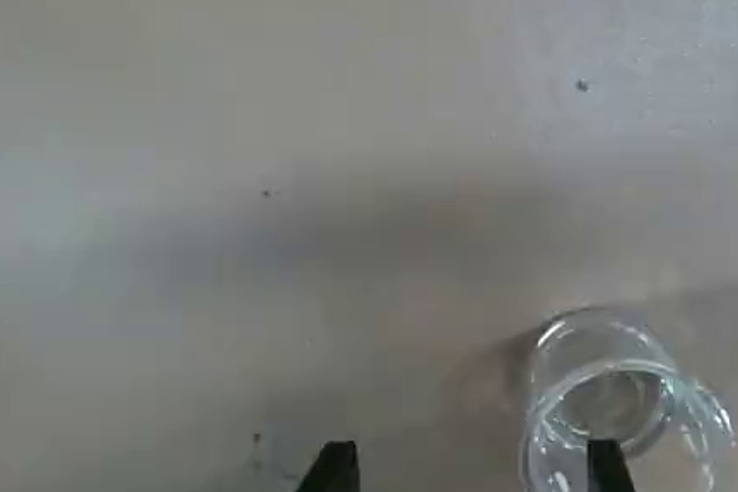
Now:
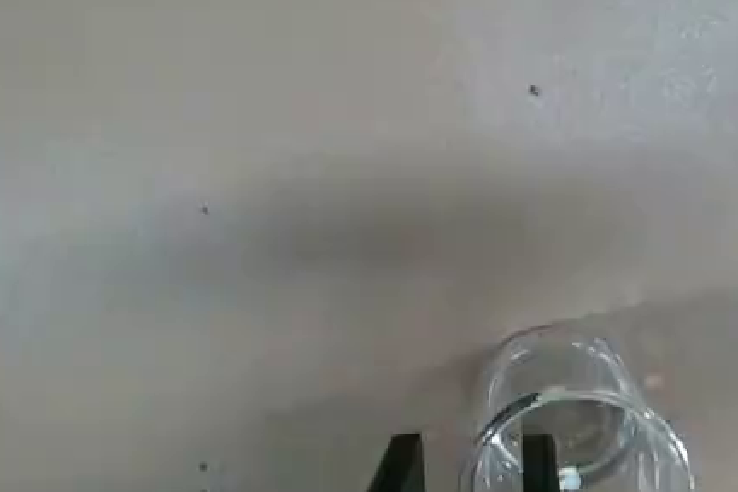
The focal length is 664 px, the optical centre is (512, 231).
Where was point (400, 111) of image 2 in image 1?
[454, 103]
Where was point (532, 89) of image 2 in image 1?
[580, 85]
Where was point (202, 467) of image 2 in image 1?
[256, 437]
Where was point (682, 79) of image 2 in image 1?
[722, 78]
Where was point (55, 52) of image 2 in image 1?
[127, 40]
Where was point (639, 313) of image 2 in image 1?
[675, 298]
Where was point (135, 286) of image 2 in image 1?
[196, 264]
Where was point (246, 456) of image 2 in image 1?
[297, 429]
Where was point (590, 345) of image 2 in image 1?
[630, 327]
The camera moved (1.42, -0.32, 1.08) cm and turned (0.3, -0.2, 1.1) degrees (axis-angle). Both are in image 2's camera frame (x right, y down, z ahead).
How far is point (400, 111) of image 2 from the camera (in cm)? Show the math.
In image 1: (454, 103)
Lens distortion: small
Without the rotation = (454, 103) rotated by (-0.3, 0.2, -1.1) degrees = (454, 108)
Shift in x = 454 − 400 = 54 px
Pixels from centre = 454 − 512 = -58 px
Depth = (focal length × move right − pixels from centre × move ahead) ÷ shift = (664 × 1.42 − (-58) × 1.08) ÷ 54 = (942.88 − (-62.64)) ÷ 54 = 1005.52 ÷ 54 = 18.6 cm
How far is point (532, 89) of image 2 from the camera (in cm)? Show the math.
In image 1: (580, 85)
Lens distortion: small
Without the rotation = (580, 85) rotated by (-0.3, 0.2, -1.1) degrees = (579, 87)
Shift in x = 579 − 532 = 47 px
Pixels from centre = 579 − 512 = 67 px
Depth = (focal length × move right − pixels from centre × move ahead) ÷ shift = (664 × 1.42 − 67 × 1.08) ÷ 47 = (942.88 − 72.36) ÷ 47 = 870.52 ÷ 47 = 18.5 cm
